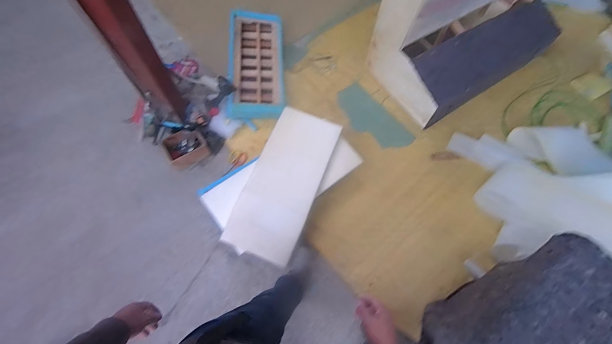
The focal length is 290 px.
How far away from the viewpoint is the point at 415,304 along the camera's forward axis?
1.391 m

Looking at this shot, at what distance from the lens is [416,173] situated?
1.614 metres

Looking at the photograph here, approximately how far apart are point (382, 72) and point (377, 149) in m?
0.543

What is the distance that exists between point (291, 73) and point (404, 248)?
1.249m

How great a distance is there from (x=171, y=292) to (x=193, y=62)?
139.0 centimetres

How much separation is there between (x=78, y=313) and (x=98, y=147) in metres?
0.858

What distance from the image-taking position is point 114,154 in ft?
5.403

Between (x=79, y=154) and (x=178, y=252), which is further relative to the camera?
(x=79, y=154)

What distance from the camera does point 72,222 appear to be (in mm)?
1517

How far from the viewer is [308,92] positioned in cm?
182.9

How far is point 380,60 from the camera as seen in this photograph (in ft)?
5.929

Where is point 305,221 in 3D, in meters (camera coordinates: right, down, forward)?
(-0.003, 0.242, 1.425)

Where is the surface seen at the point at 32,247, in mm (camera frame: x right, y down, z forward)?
(-1377, 382, 1457)

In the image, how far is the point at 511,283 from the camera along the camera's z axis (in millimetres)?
960

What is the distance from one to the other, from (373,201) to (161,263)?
1121 millimetres

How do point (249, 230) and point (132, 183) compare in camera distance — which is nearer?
point (249, 230)

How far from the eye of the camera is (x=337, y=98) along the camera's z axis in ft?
6.107

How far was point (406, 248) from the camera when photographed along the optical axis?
1.488 m

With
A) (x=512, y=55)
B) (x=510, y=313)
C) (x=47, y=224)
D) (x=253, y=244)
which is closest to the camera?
(x=510, y=313)

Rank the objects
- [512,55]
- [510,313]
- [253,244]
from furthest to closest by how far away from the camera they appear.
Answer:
[512,55], [253,244], [510,313]

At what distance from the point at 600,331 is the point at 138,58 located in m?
1.939

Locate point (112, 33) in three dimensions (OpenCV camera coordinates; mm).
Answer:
(-794, -570, 1188)

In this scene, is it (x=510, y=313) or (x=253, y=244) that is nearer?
(x=510, y=313)
